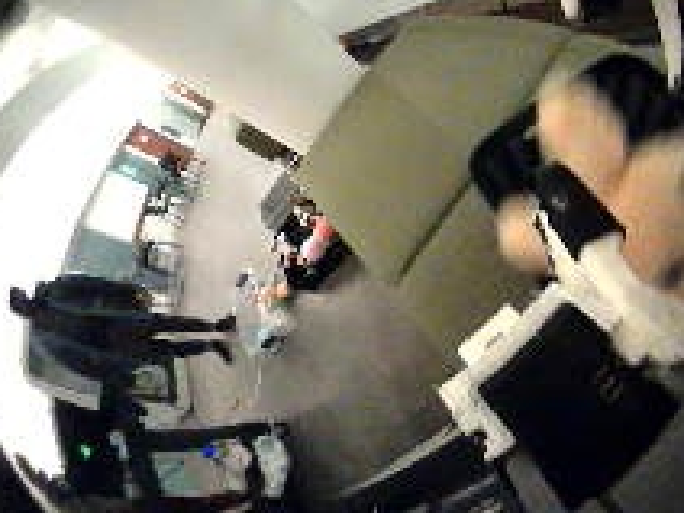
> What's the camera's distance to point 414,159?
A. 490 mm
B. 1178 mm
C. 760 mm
A
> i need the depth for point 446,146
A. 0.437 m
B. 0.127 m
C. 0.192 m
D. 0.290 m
A
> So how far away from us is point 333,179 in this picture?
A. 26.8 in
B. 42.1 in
A
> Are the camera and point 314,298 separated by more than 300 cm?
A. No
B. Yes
A
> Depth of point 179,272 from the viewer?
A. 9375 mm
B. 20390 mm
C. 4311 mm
C
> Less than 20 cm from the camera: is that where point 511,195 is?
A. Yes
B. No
B
